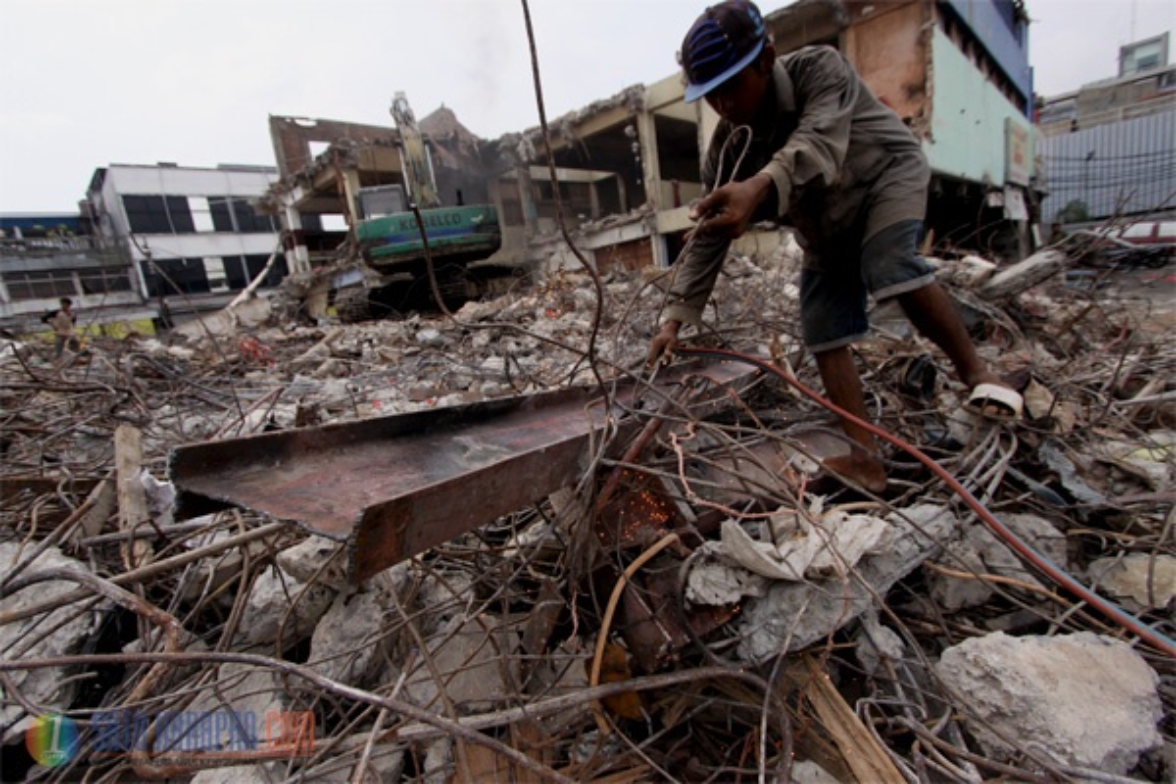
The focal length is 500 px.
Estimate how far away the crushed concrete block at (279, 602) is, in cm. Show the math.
Edge pixels: (277, 567), (248, 644)
Physical size ≈ 24.2 cm
Size in the image = √((277 - 248)² + (644 - 567)²) = 82 px
Distance = focal length × physical size / size in the image = 500 × 24.2 / 82 = 147.6 cm
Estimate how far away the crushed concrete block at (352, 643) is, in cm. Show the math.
Edge pixels: (369, 591), (348, 684)
Physical size ≈ 25.8 cm
Size in the image = √((369 - 348)² + (684 - 591)²) = 95 px
Distance = focal length × physical size / size in the image = 500 × 25.8 / 95 = 135.8 cm
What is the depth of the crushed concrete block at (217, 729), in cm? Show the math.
Edge pixels: (153, 751), (277, 675)
Physical size ≈ 36.2 cm
Size in the image = √((277 - 153)² + (751 - 675)²) = 145 px
Distance = focal length × physical size / size in the image = 500 × 36.2 / 145 = 124.8 cm
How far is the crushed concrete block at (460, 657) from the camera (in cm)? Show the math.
Edge pixels: (406, 679), (517, 679)
Physical size ≈ 27.8 cm
Size in the image = 517 - 406 = 111 px
Distance = focal length × physical size / size in the image = 500 × 27.8 / 111 = 125.2 cm
